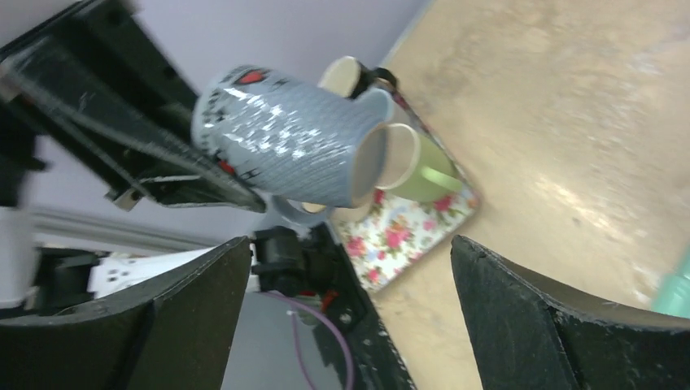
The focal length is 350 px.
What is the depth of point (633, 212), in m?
0.318
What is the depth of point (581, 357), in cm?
6.4
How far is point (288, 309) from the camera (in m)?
0.640
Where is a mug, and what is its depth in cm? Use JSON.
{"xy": [417, 178], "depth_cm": 39.2}
